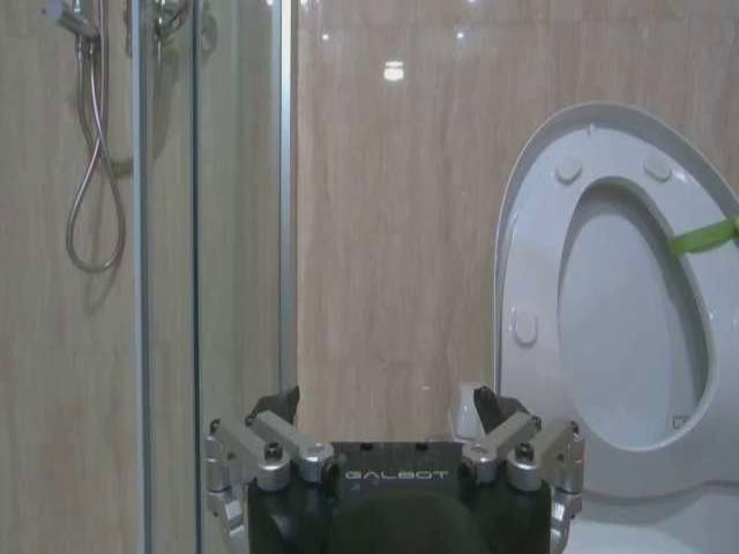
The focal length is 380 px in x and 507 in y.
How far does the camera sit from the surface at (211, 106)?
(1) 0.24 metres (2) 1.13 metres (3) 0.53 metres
(3) 0.53 metres
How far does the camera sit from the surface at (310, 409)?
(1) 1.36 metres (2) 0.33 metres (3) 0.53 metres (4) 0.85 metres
(4) 0.85 metres
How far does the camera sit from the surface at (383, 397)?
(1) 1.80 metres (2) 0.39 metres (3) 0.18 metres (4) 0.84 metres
(4) 0.84 metres
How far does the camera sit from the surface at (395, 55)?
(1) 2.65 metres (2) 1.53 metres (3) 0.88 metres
(3) 0.88 metres
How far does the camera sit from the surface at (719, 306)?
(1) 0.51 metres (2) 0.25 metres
(1) 0.51 metres
